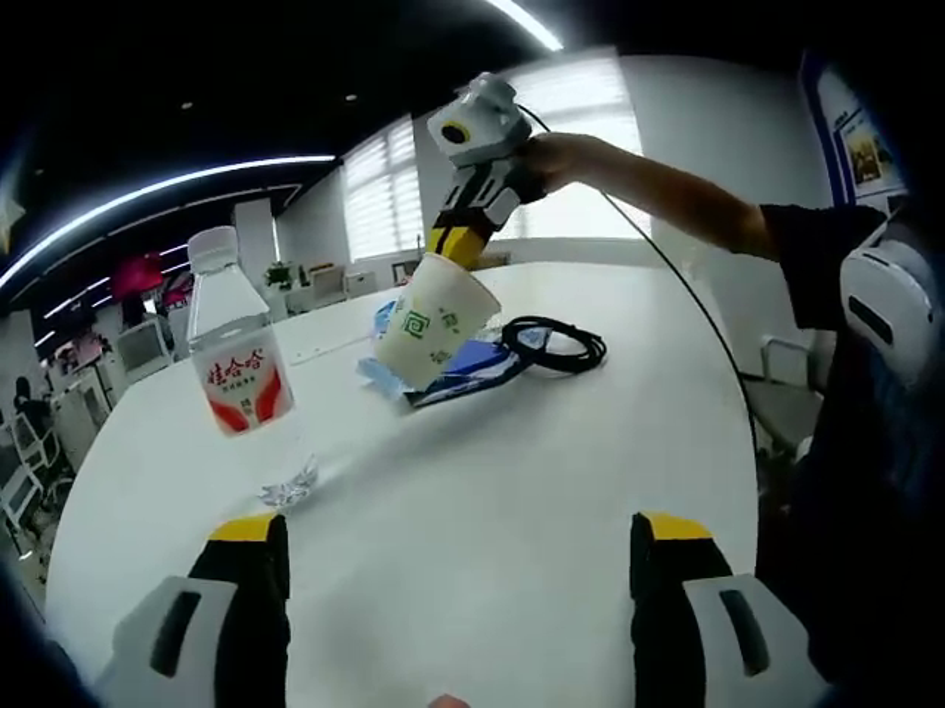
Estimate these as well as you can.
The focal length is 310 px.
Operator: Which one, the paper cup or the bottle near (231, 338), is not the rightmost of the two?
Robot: the bottle
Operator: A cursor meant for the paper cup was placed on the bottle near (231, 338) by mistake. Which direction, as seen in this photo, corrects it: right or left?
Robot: right
